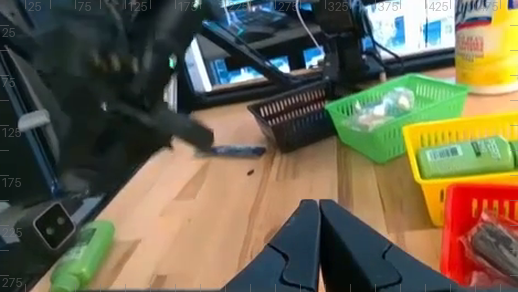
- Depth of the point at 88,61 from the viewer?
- 0.272 meters
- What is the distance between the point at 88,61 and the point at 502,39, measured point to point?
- 0.517 meters
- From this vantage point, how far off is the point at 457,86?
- 0.437 meters
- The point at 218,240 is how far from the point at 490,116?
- 0.307 meters
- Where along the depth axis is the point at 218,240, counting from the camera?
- 0.381 meters
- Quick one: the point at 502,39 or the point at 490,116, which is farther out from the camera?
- the point at 502,39
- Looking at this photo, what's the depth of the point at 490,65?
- 0.500 meters
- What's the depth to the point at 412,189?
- 0.371 meters
